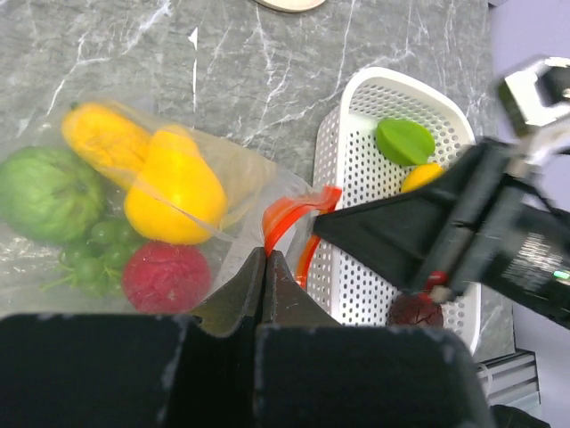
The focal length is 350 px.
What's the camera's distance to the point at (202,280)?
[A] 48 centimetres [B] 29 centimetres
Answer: [B]
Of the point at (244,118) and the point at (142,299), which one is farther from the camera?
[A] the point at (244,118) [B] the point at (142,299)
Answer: [A]
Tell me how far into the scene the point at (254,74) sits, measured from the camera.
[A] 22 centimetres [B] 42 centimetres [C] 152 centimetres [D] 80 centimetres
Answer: [B]
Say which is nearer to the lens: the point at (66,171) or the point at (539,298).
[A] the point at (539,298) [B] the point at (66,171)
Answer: [A]
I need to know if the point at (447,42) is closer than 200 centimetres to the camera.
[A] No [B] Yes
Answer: [B]
